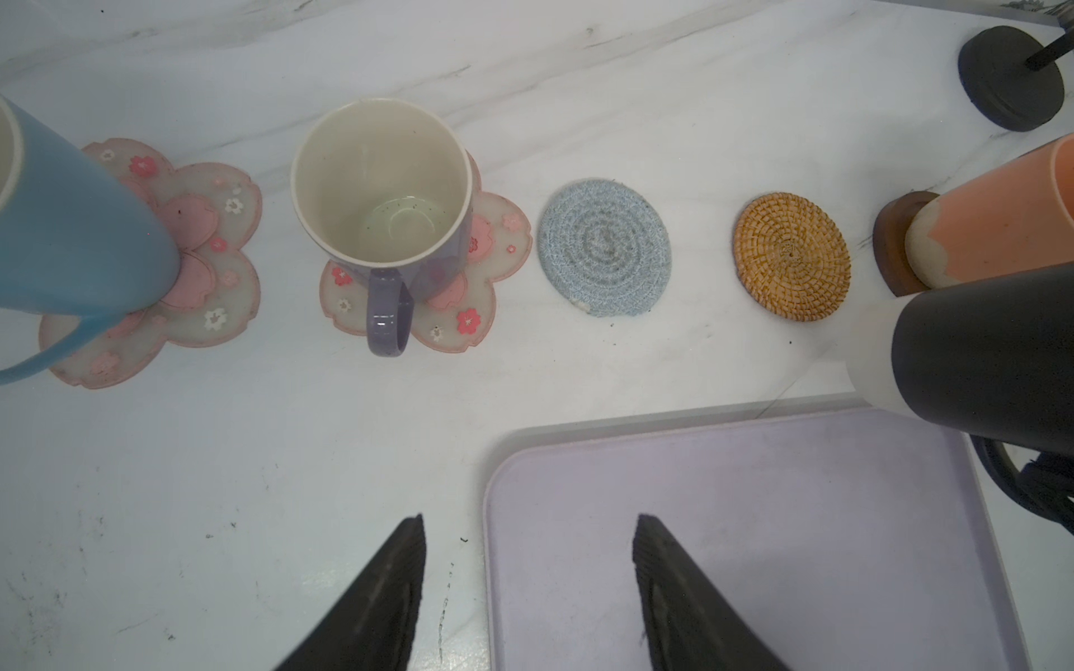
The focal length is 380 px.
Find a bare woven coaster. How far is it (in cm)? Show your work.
Location: (791, 256)
Edges: (791, 193), (791, 320)
Span in pixels = 320 - 193 = 127 px
True span ≈ 10.8 cm
Distance from the camera = focal length × true span / span in pixels = 380 × 10.8 / 127 = 32.3 cm
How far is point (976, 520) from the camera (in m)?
0.295
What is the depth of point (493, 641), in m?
0.225
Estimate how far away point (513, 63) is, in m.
0.320
